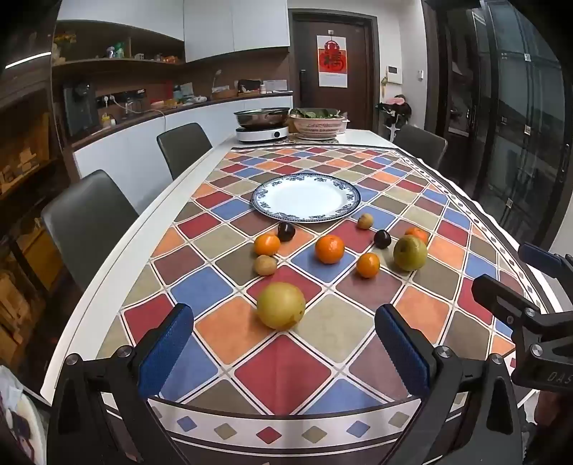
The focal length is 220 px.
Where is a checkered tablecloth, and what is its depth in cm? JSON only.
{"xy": [287, 372], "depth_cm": 17.9}
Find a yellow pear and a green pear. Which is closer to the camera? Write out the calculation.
Yellow pear: pixel (280, 305), depth ≈ 19.6 cm
Green pear: pixel (410, 252), depth ≈ 24.6 cm
Depths: 19.6 < 24.6
Closer: yellow pear
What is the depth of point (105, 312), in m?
0.225
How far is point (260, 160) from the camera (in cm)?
68.2
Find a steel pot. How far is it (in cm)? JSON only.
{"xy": [262, 123], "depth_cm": 85.1}
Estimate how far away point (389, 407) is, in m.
0.138
